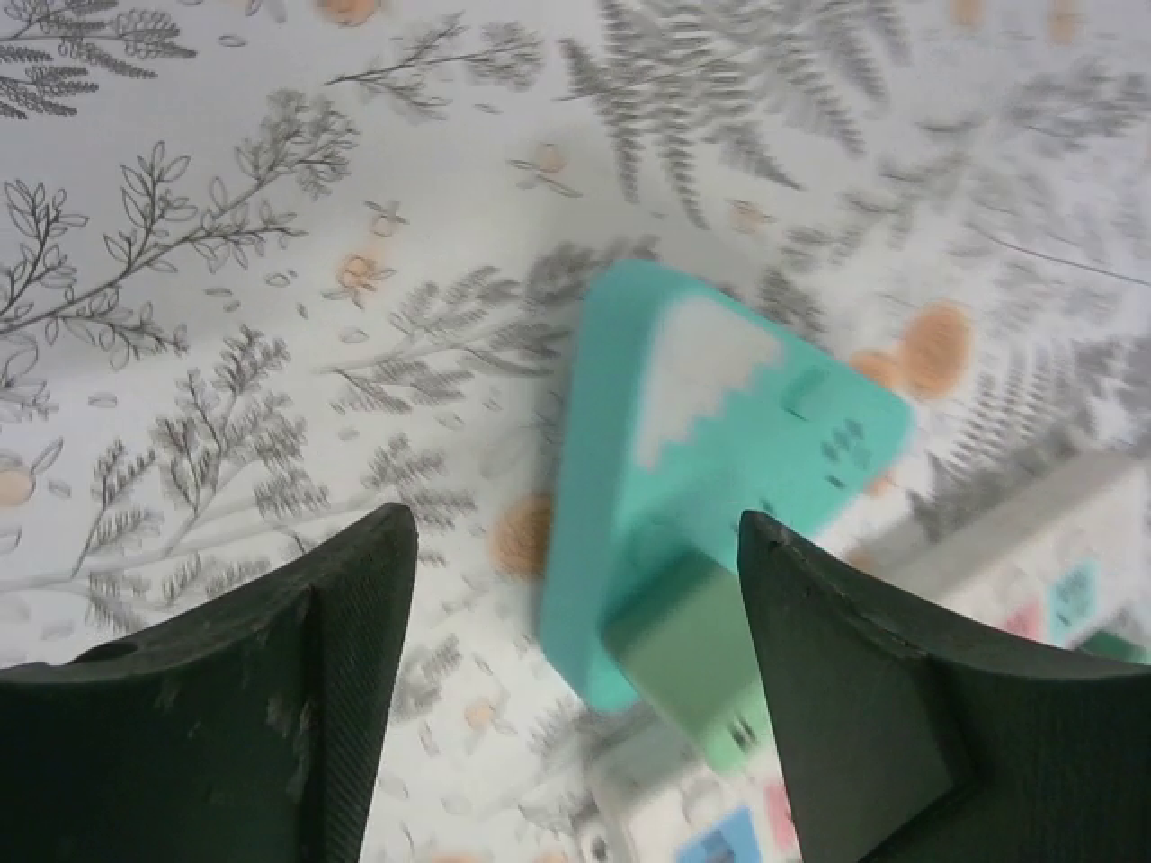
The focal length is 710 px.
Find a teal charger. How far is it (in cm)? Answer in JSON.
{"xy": [709, 414], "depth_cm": 19.6}
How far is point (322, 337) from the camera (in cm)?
18.9
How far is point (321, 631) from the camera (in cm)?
9.6
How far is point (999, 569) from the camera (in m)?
0.30
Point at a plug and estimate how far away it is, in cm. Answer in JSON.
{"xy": [680, 646], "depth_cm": 19.1}
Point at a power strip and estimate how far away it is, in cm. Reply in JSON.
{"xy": [1049, 567], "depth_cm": 31.4}
